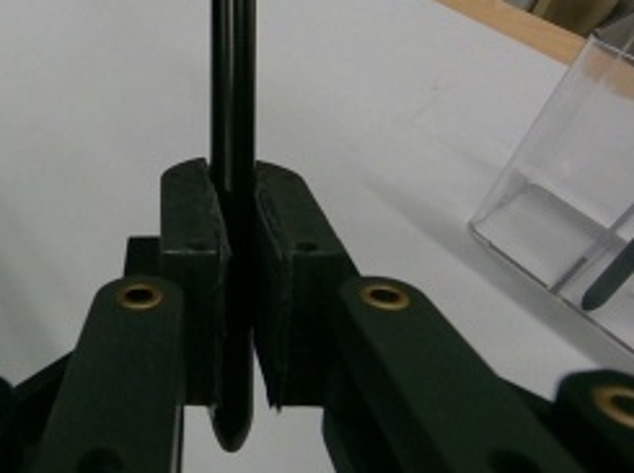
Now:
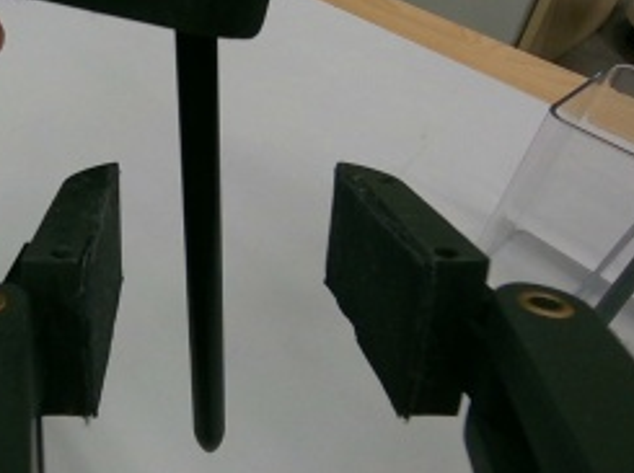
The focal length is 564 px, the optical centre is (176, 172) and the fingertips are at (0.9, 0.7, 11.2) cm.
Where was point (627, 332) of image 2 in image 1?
out of view
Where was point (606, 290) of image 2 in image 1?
[622, 249]
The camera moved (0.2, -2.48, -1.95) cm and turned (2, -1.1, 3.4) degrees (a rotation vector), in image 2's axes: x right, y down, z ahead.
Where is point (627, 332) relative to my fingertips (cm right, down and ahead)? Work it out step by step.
Same point in image 1: out of view, so can't triangulate
Estimated depth ≈ 21.4 cm
Right of the camera ≈ 17.3 cm
Down from the camera ≈ 6.1 cm
Offset = (right, down, depth) − fingertips = (17.3, 6.1, 21.4) − (0.9, 0.7, 11.2) = (16.4, 5.4, 10.2) cm
Between the fingers? no
